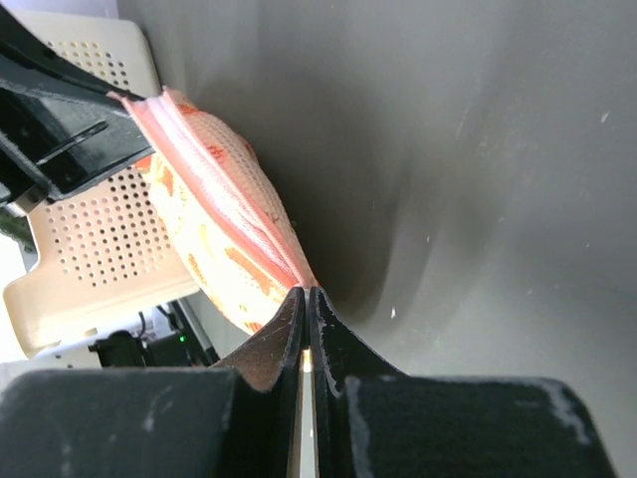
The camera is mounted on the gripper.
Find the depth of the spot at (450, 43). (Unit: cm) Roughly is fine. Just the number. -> 14
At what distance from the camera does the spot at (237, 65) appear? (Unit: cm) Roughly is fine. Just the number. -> 28
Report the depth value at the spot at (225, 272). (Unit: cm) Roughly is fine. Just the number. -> 20
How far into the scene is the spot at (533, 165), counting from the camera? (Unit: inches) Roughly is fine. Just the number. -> 5
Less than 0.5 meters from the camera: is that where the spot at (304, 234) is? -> yes
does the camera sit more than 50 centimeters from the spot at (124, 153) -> no
